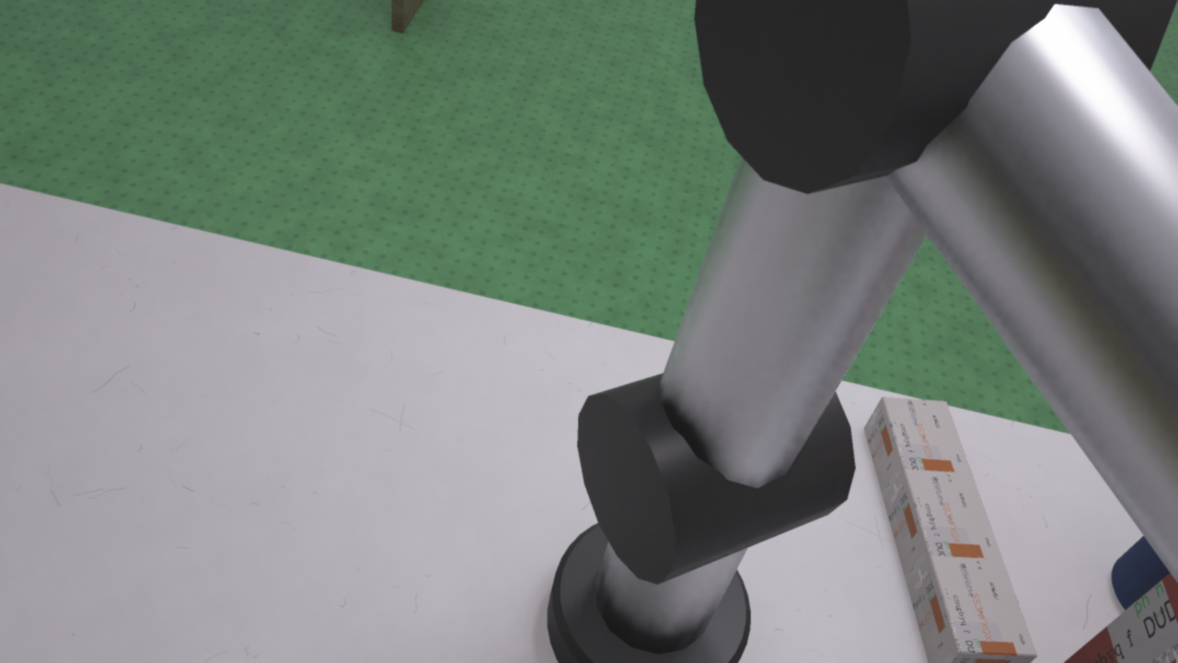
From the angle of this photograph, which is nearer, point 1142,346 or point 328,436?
point 1142,346

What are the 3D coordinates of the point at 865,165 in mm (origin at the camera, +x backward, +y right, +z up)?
(-237, 69, 41)

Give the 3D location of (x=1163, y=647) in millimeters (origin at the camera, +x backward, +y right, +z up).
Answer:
(-484, 292, -160)

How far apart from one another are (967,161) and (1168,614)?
0.369 m

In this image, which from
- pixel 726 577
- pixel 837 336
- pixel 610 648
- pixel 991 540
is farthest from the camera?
pixel 991 540

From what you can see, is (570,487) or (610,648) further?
(570,487)

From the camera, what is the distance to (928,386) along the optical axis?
6.061ft

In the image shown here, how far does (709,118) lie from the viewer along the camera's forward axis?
7.770 ft

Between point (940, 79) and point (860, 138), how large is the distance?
22mm

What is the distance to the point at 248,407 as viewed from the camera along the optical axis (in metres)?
0.625

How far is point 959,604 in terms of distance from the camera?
0.558 m

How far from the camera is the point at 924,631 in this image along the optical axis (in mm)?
578

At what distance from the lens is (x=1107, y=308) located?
22.3 centimetres

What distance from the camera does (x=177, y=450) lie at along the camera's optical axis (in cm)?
59.6

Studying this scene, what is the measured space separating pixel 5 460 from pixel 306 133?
1629 millimetres

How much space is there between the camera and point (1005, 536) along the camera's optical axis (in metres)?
0.643

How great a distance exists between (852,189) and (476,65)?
87.35 inches
